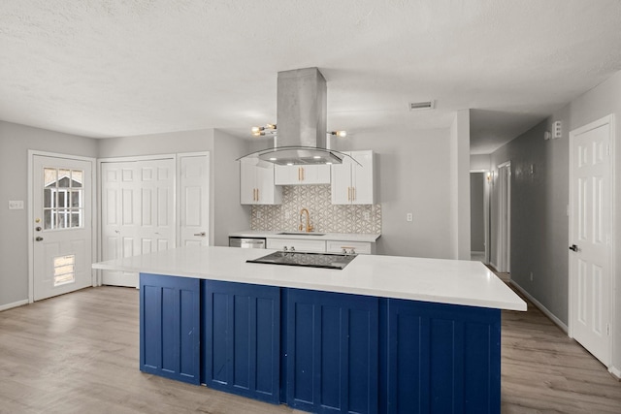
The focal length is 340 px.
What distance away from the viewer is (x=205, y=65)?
2598 mm

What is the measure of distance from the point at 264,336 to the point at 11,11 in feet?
7.90

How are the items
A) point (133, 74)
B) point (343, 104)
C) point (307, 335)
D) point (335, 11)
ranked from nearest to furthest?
point (335, 11) < point (307, 335) < point (133, 74) < point (343, 104)

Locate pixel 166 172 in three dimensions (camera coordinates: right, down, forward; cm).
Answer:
(-216, -52, 504)

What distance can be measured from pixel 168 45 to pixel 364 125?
2.87 metres

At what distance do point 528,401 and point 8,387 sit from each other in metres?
3.77

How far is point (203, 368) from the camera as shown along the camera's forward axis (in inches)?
98.7

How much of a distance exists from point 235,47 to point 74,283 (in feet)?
15.6

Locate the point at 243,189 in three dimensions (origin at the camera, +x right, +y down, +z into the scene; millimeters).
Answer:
(-1068, -277, 5320)

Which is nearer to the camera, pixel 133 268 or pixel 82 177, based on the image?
pixel 133 268

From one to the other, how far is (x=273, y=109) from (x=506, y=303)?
2987 mm

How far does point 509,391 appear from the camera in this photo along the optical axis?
2.47 metres

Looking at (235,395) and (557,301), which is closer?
(235,395)

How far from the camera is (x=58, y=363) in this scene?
9.43 feet

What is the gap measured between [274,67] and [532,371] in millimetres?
3217

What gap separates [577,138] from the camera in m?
3.33

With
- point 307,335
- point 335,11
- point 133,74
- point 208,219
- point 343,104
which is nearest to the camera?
point 335,11

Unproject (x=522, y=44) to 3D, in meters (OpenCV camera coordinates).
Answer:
(1.41, -1.08, 2.23)

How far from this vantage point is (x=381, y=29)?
204 cm

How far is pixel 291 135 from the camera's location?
2.60m

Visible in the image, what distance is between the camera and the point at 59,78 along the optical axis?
2.84m

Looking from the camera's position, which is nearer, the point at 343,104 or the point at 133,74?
the point at 133,74

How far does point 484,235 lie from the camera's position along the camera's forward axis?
25.4ft
